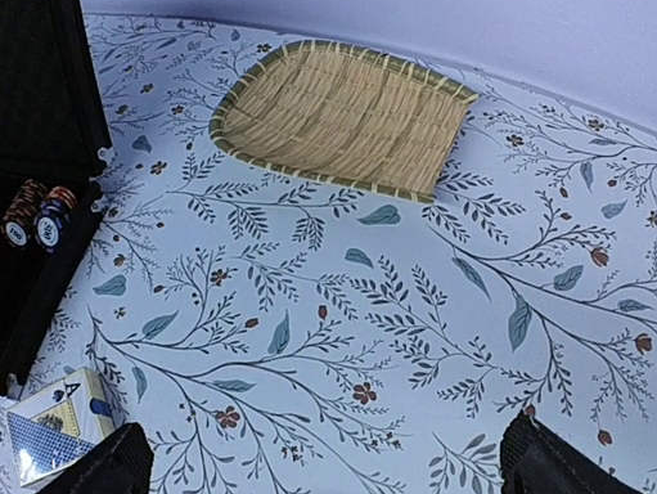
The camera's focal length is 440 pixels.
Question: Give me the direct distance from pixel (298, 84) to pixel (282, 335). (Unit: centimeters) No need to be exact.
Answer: about 24 cm

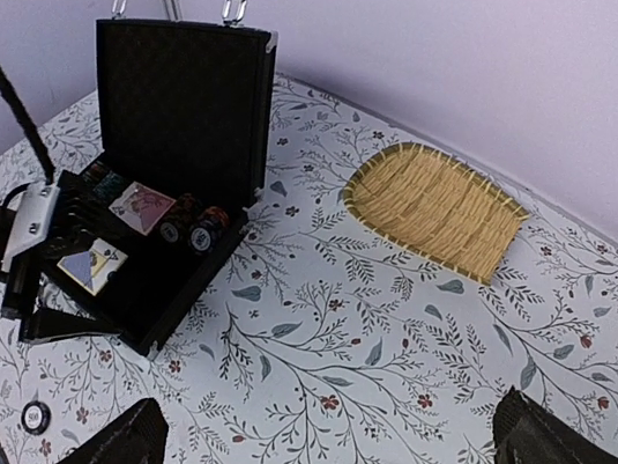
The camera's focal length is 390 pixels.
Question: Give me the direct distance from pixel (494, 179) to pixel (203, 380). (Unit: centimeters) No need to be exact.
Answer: about 45 cm

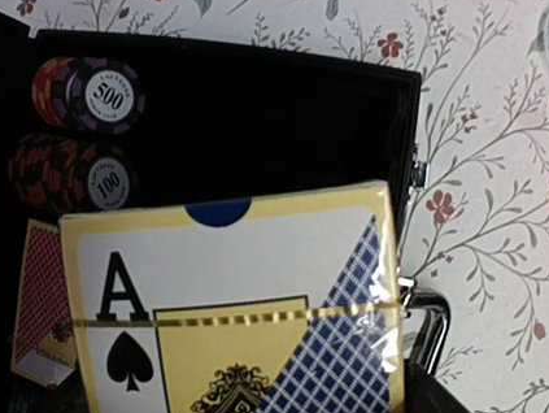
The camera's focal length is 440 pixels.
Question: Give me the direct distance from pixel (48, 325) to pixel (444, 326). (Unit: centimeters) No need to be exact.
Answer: about 20 cm

